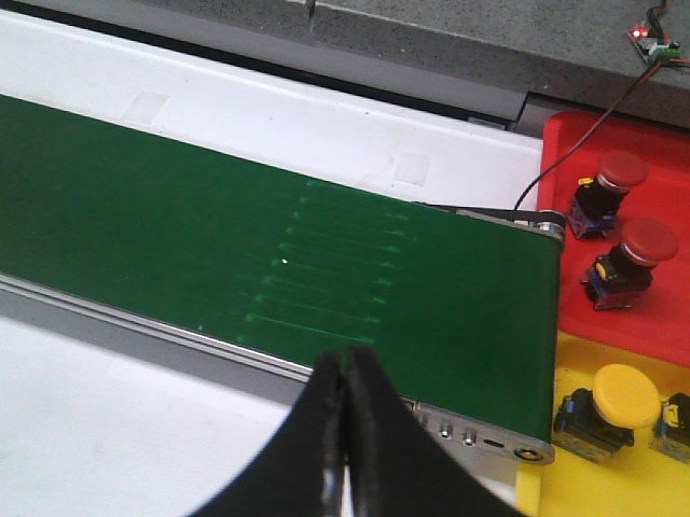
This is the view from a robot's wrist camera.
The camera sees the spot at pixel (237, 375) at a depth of 15.0 inches.
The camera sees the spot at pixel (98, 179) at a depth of 15.3 inches.
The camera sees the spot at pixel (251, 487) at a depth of 2.6 inches.
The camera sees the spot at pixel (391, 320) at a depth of 13.1 inches.
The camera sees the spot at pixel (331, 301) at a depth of 13.4 inches.
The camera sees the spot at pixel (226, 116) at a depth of 21.4 inches.
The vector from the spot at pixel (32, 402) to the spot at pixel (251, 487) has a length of 14.3 inches.
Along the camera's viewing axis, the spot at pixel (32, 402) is 14.2 inches out.
